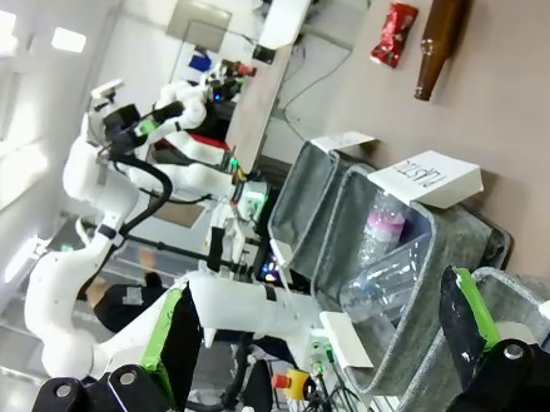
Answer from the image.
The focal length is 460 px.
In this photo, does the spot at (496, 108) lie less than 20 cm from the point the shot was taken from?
no
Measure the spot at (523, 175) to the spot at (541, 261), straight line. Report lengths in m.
0.098 m
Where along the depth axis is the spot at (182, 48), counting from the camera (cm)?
472.9 cm
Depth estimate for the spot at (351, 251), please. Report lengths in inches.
26.0 in
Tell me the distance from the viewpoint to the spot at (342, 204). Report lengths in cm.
64.7 cm
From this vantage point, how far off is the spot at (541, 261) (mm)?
381 mm
